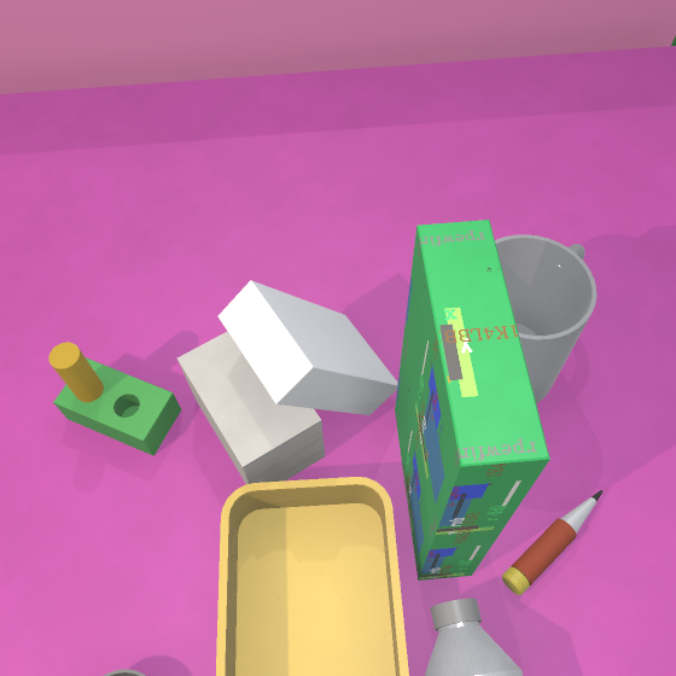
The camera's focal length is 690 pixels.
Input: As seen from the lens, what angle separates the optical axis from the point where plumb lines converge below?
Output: 31 deg.
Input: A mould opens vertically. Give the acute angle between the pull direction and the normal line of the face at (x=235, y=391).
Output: 0 deg.
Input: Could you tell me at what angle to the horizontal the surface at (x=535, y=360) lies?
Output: 90 deg.
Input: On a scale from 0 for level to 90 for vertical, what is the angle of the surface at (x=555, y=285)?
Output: 90 deg.
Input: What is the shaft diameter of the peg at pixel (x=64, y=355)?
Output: 0.8 inches.
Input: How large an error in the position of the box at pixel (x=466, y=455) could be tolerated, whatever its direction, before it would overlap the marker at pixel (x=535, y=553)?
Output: 0.8 inches.
